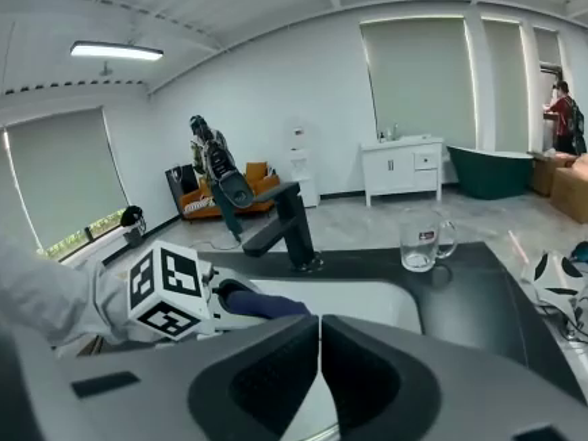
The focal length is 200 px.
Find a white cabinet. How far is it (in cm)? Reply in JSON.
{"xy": [406, 172], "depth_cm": 230.4}
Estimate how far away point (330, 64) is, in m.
2.331
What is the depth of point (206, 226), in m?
2.941
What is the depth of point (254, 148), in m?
2.964
